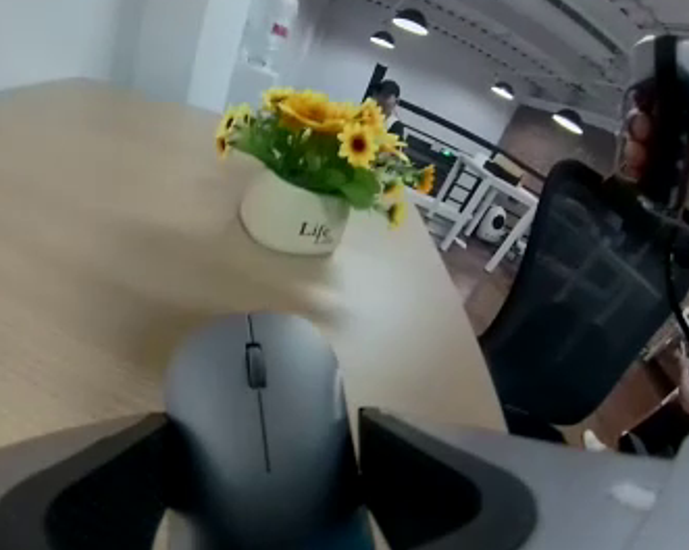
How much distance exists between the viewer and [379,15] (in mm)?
4171

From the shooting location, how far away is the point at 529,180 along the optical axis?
4268mm

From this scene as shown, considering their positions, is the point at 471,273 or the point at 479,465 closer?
the point at 479,465

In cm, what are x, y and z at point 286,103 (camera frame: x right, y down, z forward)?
(-4.9, -16.7, 28.0)

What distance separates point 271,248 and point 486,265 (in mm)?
3640

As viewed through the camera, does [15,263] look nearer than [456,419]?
Yes

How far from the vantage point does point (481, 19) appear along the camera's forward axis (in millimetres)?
3907

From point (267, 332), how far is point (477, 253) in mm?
4042

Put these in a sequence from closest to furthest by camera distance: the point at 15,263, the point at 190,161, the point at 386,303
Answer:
1. the point at 15,263
2. the point at 386,303
3. the point at 190,161

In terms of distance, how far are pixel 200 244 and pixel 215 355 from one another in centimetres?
21.9

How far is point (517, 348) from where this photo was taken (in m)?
0.751

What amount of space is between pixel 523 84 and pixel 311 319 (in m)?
6.461

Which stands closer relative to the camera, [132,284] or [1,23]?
[132,284]

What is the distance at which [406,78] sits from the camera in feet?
15.487

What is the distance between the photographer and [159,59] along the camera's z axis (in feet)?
2.849

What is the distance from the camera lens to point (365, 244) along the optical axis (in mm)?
449

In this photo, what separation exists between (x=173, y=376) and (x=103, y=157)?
40.5 cm

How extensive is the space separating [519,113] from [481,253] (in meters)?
3.243

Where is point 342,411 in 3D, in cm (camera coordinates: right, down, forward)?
(0.1, 5.0, 11.3)

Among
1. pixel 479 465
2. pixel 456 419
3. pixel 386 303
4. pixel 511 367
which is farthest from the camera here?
pixel 511 367

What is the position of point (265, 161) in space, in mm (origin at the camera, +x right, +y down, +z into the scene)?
(-76, -115, 300)

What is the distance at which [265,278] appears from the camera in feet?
0.976

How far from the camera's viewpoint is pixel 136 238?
251 millimetres
